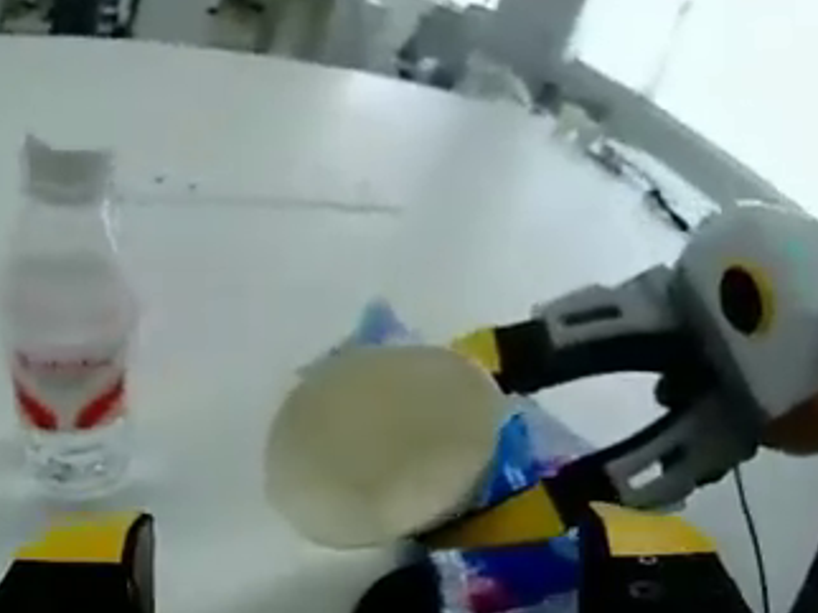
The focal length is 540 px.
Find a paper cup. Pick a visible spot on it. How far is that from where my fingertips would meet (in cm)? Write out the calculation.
Where the fingertips would meet: pixel (336, 499), depth ≈ 12.4 cm
Paper cup: pixel (382, 436), depth ≈ 15.8 cm
Forward = object depth - fingertip depth = 15.8 - 12.4 = 3.4 cm
Right of the fingertips ≈ 1.3 cm
Down from the fingertips ≈ -0.7 cm
Distance = √(forward² + right² + down²) = √(3.4² + 1.3² + (-0.7)²) = 3.7 cm
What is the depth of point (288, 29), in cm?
326.8
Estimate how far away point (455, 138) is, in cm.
91.8
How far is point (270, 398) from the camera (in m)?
0.322
